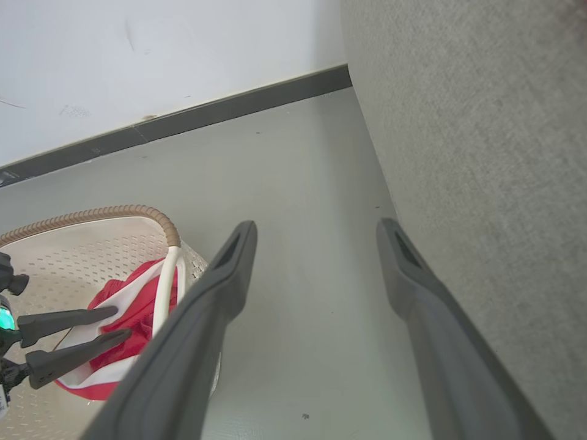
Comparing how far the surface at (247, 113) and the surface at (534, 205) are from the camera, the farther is the surface at (247, 113).
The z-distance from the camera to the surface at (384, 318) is 34.2 cm.
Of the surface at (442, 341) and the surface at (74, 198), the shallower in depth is the surface at (442, 341).
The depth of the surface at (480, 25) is 10.7 cm.
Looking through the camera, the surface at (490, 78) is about 10.5 cm away.
